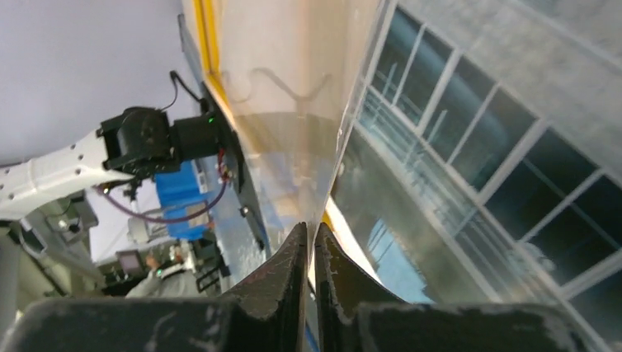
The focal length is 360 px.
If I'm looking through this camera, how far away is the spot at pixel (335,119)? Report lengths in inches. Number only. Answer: 8.0
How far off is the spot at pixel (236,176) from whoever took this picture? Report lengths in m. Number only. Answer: 0.503
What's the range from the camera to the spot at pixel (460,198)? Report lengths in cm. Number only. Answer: 12.9
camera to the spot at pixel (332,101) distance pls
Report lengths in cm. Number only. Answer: 20.4
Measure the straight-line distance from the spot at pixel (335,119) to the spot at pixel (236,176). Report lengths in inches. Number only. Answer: 12.7
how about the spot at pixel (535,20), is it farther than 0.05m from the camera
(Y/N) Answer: Y
